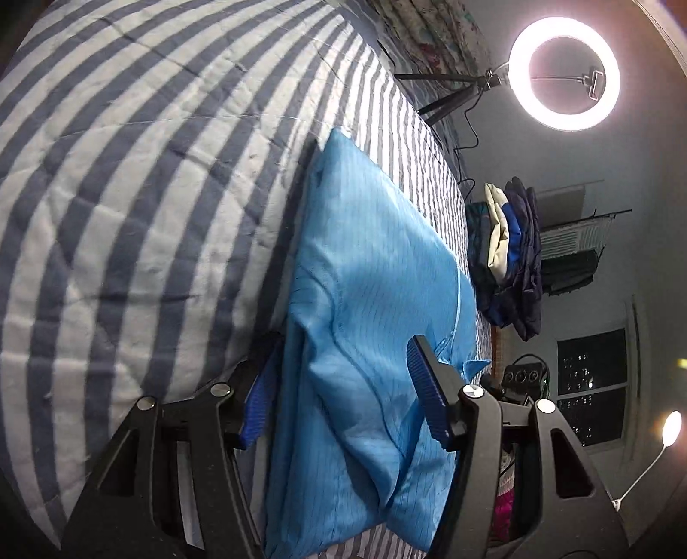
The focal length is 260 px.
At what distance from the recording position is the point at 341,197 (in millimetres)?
133

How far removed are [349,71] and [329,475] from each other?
0.341 m

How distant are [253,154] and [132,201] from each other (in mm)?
67

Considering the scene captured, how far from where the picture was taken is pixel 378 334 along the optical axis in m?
0.134

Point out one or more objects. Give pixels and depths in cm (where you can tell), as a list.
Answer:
- blue-and-white striped bed cover (150, 171): 7.6 cm
- lit ring light (564, 72)
- light blue garment (369, 257): 13.5 cm
- lamp (672, 425)
- dark window (592, 387)

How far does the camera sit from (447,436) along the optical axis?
0.065 metres

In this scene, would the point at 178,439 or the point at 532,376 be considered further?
the point at 532,376

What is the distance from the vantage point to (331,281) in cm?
11.5

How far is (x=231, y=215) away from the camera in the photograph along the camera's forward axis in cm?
10.6

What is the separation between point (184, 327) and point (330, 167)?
0.108 meters

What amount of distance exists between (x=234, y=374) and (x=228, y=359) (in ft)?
0.042

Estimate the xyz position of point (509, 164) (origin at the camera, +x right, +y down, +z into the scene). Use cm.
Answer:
(129.0, -85.2, 164.7)

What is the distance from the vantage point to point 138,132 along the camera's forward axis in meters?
0.071

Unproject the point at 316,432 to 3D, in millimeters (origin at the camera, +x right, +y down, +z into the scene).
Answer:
(-12, 68, 98)

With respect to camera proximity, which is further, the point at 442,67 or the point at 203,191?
the point at 442,67

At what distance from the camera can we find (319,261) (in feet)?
0.382

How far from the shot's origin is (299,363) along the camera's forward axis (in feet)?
0.352

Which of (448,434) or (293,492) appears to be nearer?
(448,434)
